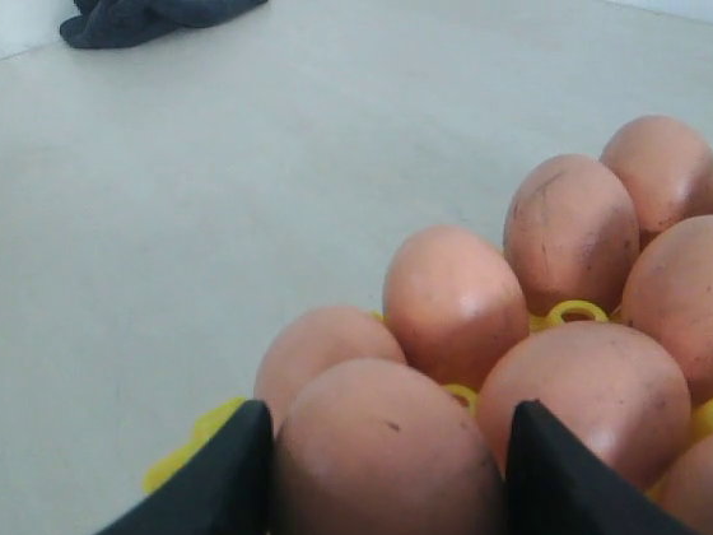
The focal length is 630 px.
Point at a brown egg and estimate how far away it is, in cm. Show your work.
Pixel: (387, 489)
Edges: (274, 485), (502, 485)
Span in pixels = 502 − 274 = 228 px
Actual span ≈ 3.7 cm
Distance from the camera = focal length × actual span ÷ span in pixels = 630 × 3.7 ÷ 228 = 10.2 cm
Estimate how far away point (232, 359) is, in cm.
26.1
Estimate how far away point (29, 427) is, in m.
0.246
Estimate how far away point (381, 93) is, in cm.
45.6
